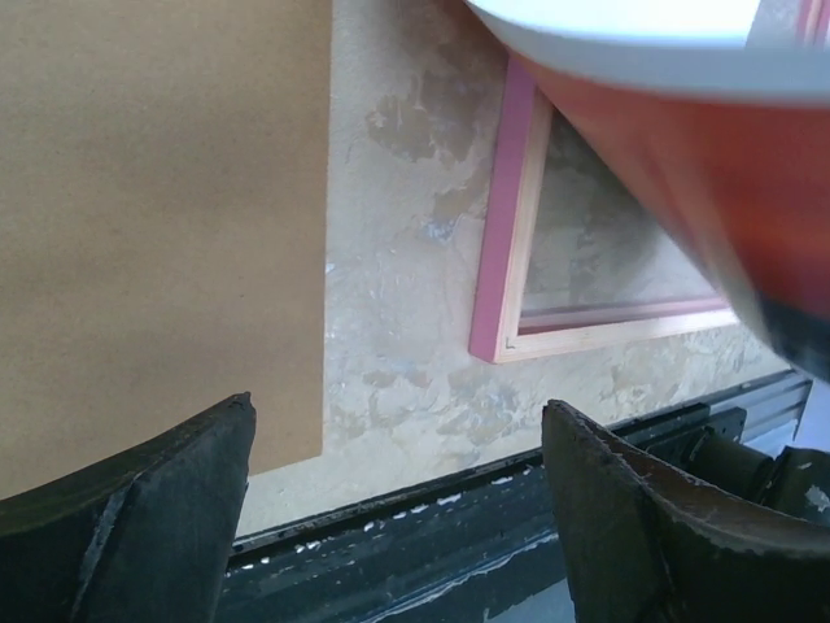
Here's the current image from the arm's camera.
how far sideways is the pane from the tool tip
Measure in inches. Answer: 5.0 right
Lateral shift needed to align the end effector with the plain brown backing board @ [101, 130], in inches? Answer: 3.7 left
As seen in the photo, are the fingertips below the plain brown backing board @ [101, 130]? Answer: yes
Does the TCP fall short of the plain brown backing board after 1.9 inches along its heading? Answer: yes
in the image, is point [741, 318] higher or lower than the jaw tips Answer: higher
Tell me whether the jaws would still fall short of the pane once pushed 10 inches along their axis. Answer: no
